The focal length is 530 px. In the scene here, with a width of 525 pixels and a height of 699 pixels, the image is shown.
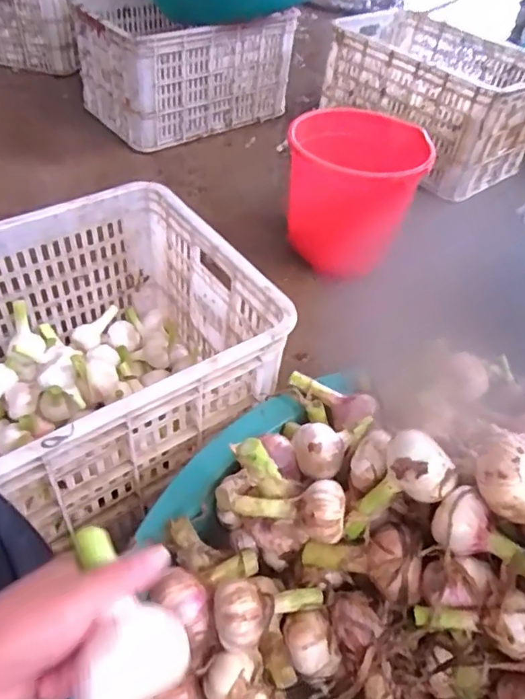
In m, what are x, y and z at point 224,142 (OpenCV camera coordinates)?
(-0.108, -0.588, 1.478)

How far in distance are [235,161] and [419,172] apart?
2.184 ft

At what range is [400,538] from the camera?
44.3cm

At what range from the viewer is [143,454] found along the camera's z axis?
1.972ft

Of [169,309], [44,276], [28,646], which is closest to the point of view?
[28,646]

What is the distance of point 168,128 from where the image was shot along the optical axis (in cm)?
140.3

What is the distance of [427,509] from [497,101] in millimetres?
1096

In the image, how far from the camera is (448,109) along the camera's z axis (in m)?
1.269

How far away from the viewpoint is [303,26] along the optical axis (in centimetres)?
238.6

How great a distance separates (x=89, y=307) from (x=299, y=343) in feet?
1.206

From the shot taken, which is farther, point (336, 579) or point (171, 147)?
point (171, 147)

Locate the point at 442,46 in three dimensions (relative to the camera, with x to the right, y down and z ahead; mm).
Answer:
(534, -903, 1534)

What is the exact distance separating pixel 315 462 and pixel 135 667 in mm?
257

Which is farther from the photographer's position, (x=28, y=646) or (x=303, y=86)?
(x=303, y=86)

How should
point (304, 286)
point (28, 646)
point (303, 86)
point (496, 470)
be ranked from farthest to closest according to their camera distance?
point (303, 86) > point (304, 286) > point (496, 470) > point (28, 646)

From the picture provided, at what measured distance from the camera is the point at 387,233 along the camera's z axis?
103.7cm

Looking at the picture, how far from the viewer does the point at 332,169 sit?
933mm

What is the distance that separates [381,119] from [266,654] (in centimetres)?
97.7

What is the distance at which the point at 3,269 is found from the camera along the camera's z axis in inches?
28.38

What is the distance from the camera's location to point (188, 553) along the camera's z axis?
497 mm

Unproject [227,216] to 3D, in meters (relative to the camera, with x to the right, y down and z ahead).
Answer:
(-0.081, -0.305, 1.198)

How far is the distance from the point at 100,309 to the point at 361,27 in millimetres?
1197

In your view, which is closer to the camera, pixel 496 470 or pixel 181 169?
pixel 496 470
